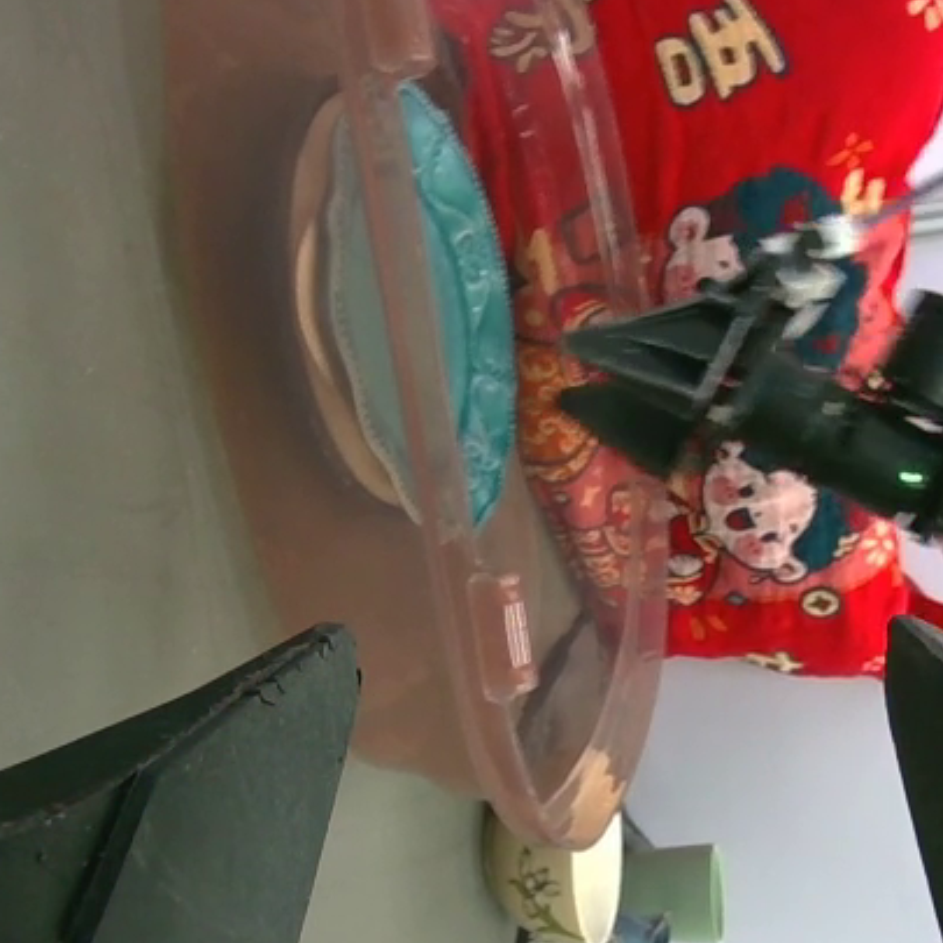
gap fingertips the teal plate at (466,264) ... 0.372m.
